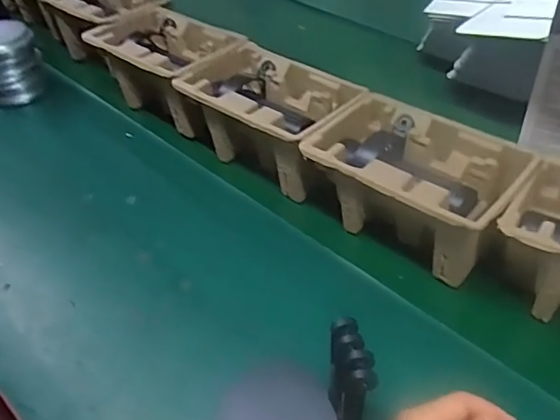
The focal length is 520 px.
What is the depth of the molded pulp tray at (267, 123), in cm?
70.6
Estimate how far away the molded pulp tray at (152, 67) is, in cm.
80.3
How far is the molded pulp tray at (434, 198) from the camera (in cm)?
59.4
